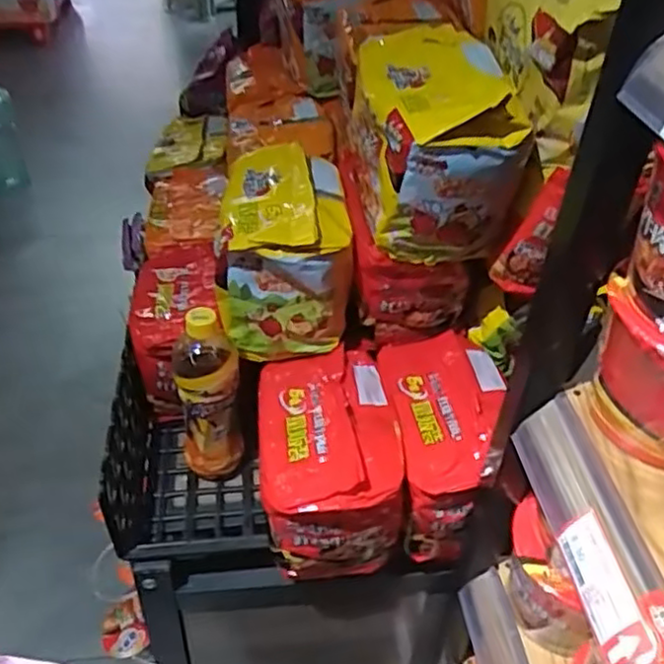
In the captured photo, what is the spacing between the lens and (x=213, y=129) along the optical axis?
1124mm

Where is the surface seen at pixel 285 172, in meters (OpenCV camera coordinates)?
(-0.052, -0.180, 0.769)

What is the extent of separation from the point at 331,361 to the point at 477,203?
0.230m

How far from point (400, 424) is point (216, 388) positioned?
188 millimetres

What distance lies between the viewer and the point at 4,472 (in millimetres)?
1803

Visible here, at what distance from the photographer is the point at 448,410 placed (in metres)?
0.700

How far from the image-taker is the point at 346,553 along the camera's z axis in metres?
0.674

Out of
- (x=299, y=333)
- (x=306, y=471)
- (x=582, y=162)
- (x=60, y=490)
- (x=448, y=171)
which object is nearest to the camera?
(x=582, y=162)

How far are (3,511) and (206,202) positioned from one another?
1.194m

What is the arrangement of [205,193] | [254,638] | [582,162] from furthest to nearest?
[205,193]
[254,638]
[582,162]

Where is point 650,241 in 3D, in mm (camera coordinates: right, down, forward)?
(188, -54, 404)

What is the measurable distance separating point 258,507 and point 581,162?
0.508 meters

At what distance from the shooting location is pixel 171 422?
32.89 inches

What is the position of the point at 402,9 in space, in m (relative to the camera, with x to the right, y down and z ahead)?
(0.090, -0.413, 0.875)

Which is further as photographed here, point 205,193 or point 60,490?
point 60,490

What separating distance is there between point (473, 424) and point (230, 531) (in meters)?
0.286

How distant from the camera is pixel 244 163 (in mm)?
795

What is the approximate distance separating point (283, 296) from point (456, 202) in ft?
0.645

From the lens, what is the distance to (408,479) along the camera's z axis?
25.59 inches

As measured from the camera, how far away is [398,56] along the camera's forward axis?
26.32 inches

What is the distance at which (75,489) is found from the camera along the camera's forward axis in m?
1.722

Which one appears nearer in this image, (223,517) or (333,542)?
(333,542)

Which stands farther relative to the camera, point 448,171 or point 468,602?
point 468,602
